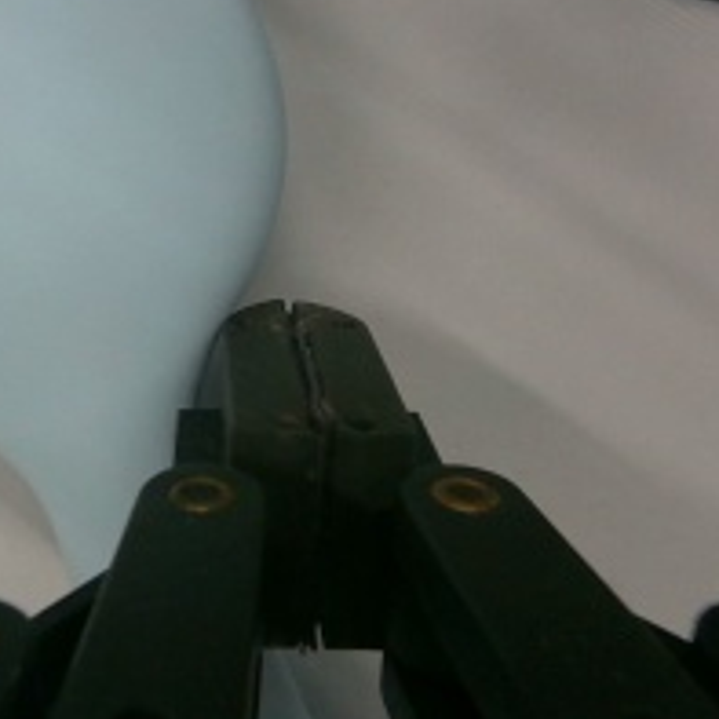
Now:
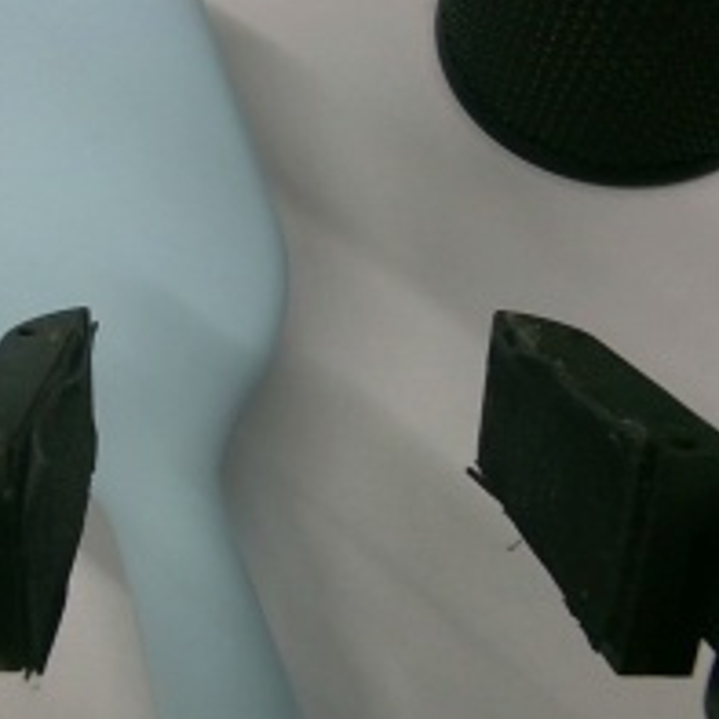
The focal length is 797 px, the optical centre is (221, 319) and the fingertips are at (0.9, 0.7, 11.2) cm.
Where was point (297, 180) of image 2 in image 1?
[297, 2]
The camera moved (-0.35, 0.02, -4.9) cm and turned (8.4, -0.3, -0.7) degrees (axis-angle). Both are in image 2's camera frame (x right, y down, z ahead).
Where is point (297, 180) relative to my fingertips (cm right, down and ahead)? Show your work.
Same point in image 1: (297, 2)
Lens distortion: small
Without the rotation = (297, 2) rotated by (-8.4, 0.3, 0.7) degrees = (301, 132)
Shift in y = 132 - 180 = -48 px
Pixels from centre = 132 - 319 = -187 px
Depth = (focal length * move down - pixels from centre * move ahead) / shift = (797 * 0.02 - (-187) * (-4.9)) / (-48) = (15.94 - 916.3) / (-48) = -900.36 / (-48) = 18.8 cm
Right of the camera = (x - centre x) * depth / focal length = (297 - 221) * 18.8 / 797 = 1.8 cm
Down from the camera = (y - centre y) * depth / focal length = (180 - 319) * 18.8 / 797 = -3.3 cm
From the fingertips = (right, down, depth) - fingertips = (1.8, -3.3, 18.8) - (0.9, 0.7, 11.2) = (0.9, -4.0, 7.6) cm
Between the fingers? no
